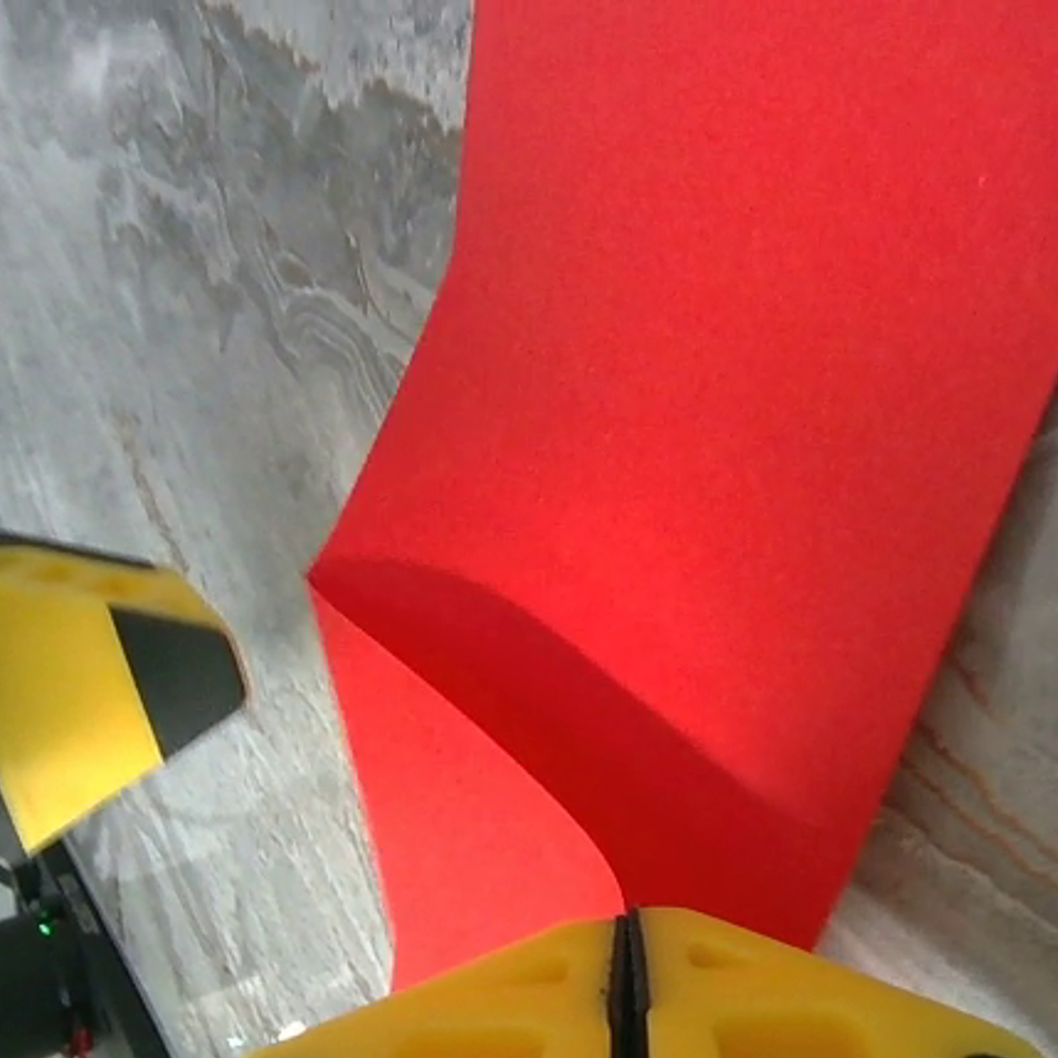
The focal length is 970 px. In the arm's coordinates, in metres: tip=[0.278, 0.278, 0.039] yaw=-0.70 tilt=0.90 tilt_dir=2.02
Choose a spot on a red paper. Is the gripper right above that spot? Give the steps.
Red paper: at (644, 568)
Going straight down, the gripper lands at: (785, 887)
Offset right in the image ≈ -0.020 m
Offset up in the image ≈ 0.036 m
Image right, in the arm's axes = (cos(yaw), sin(yaw)) = (cos(-0.70), sin(-0.70)) = (0.765, -0.644)
Image up, in the arm's axes = (-sin(yaw), cos(yaw)) = (0.644, 0.765)
Move = offset right × image right + offset up × image up = -0.020 × (0.765, -0.644) + 0.036 × (0.644, 0.765) = (0.008, 0.040) m
Goal = tip + move = (0.278, 0.278) + (0.008, 0.040) = (0.286, 0.318) m
Length of the move = √(0.008² + 0.040²) = 0.041 m
Lined up (within 0.02 m)? 0.041 ≥ 0.02, so no
